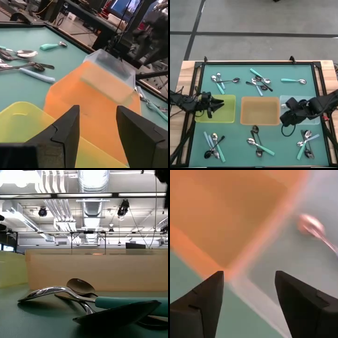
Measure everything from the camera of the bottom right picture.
Which direction and how far sideways to align the fingertips with the pale-handled spoon at 333,248 in cm? A rough figure will do. Digits only. Positive means left.
Answer:
-13
In gripper-forward terms, how far away is the pale-handled spoon at 333,248 from the tips in cm? A rough figure will do. Digits only.
Answer:
11
